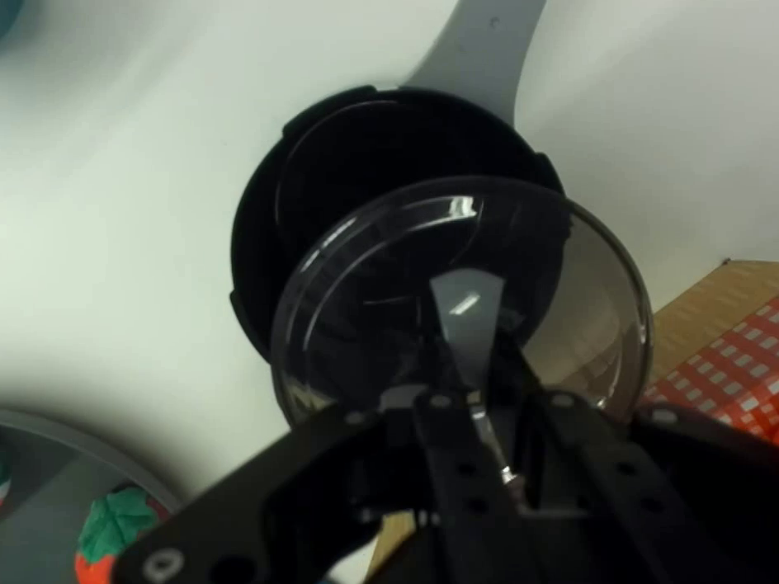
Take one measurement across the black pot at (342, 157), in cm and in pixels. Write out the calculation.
True size ≈ 9.7 cm
Edge pixels: (231, 264), (496, 116)
Size in the image = sqrt((496 - 231)^2 + (264 - 116)^2) = 304 px
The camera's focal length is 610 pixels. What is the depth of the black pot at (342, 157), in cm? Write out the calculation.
Distance = focal length * true size / size in the image = 610 * 9.7 / 304 = 19.5 cm
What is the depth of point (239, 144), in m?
0.268
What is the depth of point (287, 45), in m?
0.253
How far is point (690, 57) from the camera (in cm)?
26.1
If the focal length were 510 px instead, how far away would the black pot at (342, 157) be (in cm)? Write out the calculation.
Distance = focal length * true size / size in the image = 510 * 9.7 / 304 = 16.3 cm
